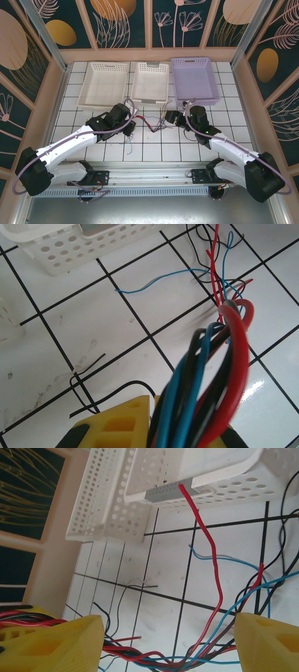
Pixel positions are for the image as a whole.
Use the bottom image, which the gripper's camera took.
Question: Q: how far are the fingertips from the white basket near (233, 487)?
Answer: 150 millimetres

